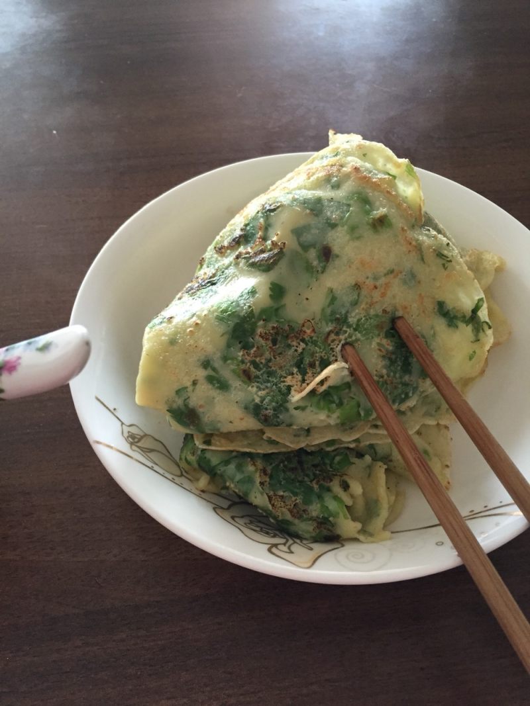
Question: Does the folded egg crepe at pixel column 297, row 333 fit in 30 centimetres of space side to side? Write 1 for yes and 0 for no.
Answer: 1

Question: What's the depth to the folded egg crepe at pixel column 297, row 333? A rough figure will do. Don't use digits.
Answer: thirty-four centimetres

